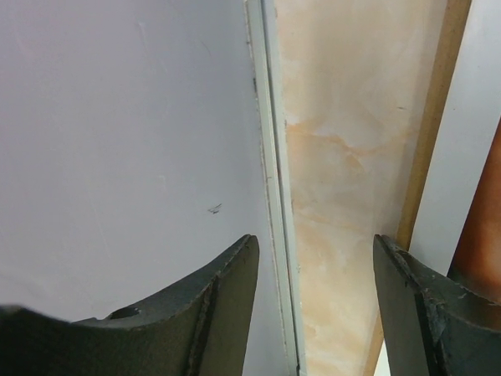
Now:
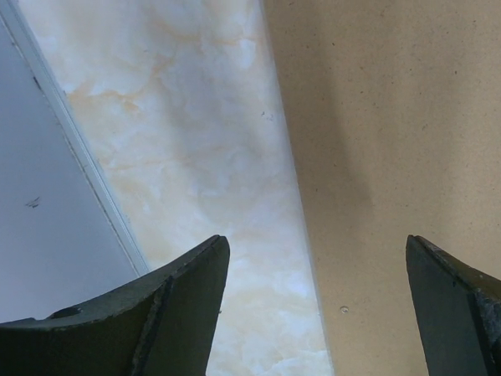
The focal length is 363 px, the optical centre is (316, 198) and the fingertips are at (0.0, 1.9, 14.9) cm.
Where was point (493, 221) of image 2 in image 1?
out of view
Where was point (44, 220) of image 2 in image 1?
[218, 228]
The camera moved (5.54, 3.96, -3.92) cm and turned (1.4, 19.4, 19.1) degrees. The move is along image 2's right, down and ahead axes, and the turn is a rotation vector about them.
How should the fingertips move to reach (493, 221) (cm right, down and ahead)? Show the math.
In image 1: out of view, so can't triangulate
Depth by eye: about 17.7 cm
Right of the camera = (x - centre x) * depth / focal length = (493 - 316) * 17.7 / 363 = 8.6 cm
Down from the camera = (y - centre y) * depth / focal length = (221 - 198) * 17.7 / 363 = 1.1 cm
From the fingertips = (right, down, depth) - fingertips = (8.6, 1.1, 17.7) - (0.0, 1.9, 14.9) = (8.6, -0.8, 2.8) cm
Between the fingers? no
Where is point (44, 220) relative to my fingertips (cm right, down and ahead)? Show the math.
In image 1: (218, 228)
Lens distortion: small
Corrected for the turn = (218, 228) rotated by (-1.4, -19.4, -19.1) degrees = (89, 301)
Shift in y = 301 - 220 = 81 px
Pixels from centre = 301 - 198 = 103 px
Depth = (focal length * move down - pixels from centre * move ahead) / shift = (363 * 3.96 - 103 * (-3.92)) / 81 = (1437.48 - (-403.76)) / 81 = 1841.24 / 81 = 22.7 cm
Right of the camera: about -17.3 cm
Down from the camera: about 1.4 cm
From the fingertips = (right, down, depth) - fingertips = (-17.3, 1.4, 22.7) - (0.0, 1.9, 14.9) = (-17.3, -0.5, 7.8) cm
Between the fingers? no
